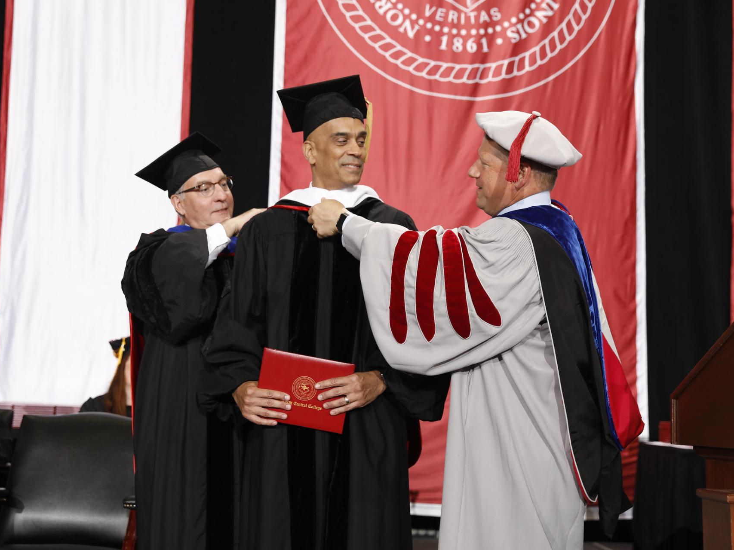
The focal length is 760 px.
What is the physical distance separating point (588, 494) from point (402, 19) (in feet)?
13.0

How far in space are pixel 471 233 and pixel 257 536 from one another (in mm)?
1104

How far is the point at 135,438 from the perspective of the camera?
113 inches

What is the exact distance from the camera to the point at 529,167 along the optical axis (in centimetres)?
217

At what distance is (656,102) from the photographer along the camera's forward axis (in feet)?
17.7

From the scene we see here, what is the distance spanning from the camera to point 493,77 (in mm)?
5147

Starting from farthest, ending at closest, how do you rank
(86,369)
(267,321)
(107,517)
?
(86,369) → (107,517) → (267,321)

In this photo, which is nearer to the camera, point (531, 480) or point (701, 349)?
point (531, 480)

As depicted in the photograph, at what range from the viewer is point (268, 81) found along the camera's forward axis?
5.23m

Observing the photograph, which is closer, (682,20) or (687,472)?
(687,472)

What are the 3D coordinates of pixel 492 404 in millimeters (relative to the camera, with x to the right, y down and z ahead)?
(342, 354, 2082)

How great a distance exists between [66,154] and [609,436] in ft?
14.3

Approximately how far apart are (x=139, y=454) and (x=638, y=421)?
5.90ft

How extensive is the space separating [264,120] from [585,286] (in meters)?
3.57

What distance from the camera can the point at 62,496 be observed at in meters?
3.59

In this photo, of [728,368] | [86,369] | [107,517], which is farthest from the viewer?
[86,369]

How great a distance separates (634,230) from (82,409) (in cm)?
378

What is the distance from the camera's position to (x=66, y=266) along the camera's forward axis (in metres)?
5.07

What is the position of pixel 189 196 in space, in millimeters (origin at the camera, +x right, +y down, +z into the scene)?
(-733, -325, 3126)

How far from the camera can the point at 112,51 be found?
5227mm

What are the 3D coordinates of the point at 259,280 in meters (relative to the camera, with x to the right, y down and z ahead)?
(-0.35, 0.02, 2.43)

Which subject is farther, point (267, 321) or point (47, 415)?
point (47, 415)

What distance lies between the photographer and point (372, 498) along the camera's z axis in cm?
228
